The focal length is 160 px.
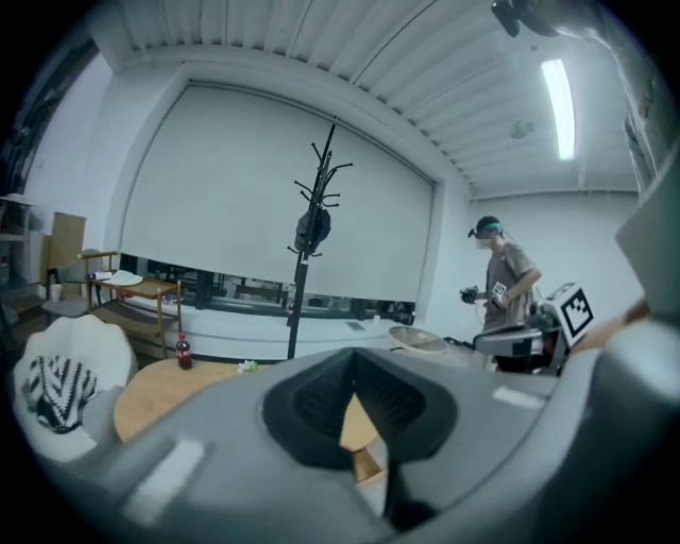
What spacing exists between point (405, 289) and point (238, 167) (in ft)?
7.434

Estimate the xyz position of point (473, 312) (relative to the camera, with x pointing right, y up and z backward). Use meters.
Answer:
(2.136, -0.750, -2.277)

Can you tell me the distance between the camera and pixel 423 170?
1.986m

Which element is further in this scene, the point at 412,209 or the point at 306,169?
the point at 412,209

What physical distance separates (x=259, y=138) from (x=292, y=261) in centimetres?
117.6

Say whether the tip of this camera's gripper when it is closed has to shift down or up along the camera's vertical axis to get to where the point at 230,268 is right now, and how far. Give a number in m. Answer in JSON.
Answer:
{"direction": "up", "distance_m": 0.059}

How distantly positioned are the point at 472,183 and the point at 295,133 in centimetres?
291.6

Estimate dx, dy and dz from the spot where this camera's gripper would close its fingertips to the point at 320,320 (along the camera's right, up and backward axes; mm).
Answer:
(-290, -483, -1504)

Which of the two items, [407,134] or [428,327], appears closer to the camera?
[407,134]

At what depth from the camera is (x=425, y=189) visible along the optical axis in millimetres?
2094

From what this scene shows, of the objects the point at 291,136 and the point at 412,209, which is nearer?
the point at 291,136

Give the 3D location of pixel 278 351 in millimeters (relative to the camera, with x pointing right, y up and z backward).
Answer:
(-577, -693, -1205)

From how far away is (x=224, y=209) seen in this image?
3.508ft

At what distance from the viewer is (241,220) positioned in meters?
1.144

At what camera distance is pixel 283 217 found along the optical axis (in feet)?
4.262

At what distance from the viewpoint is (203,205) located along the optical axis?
3.222ft

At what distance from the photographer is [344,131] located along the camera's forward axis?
56.94 inches

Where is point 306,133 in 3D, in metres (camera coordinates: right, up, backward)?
(-0.401, 1.328, -1.271)

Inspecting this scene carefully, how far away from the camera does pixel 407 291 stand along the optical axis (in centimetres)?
209.7

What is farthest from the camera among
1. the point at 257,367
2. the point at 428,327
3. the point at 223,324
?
the point at 428,327

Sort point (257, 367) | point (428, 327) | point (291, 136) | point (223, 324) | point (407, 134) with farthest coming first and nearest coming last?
point (428, 327), point (407, 134), point (291, 136), point (223, 324), point (257, 367)

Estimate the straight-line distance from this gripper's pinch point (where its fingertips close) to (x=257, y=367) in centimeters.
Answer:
76.2

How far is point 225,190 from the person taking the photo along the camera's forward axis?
1.050 m

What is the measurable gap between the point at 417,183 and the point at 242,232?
220.8cm

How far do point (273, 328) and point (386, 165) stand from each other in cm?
213.2

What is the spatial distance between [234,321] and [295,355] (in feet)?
1.962

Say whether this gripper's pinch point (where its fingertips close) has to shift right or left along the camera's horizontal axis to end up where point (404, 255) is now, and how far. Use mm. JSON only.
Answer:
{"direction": "right", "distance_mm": 719}
